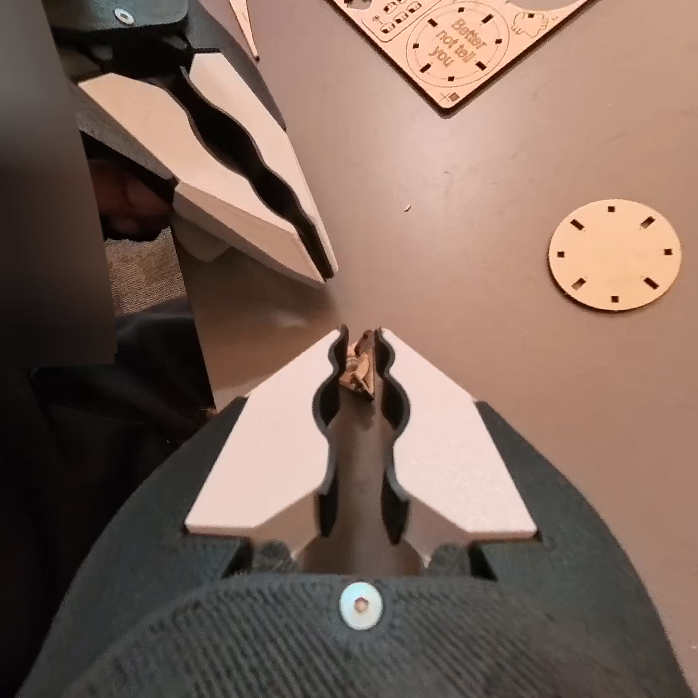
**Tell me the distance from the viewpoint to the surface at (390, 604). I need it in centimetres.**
Looks like 4.9 centimetres.

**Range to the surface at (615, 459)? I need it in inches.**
5.6 inches from the camera.

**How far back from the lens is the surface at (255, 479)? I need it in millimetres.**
Depth: 72 millimetres.

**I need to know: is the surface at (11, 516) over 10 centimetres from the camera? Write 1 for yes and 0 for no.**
1

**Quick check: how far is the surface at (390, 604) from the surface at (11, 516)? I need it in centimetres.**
roughly 22.2 centimetres

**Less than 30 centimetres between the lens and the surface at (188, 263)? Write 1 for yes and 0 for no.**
1

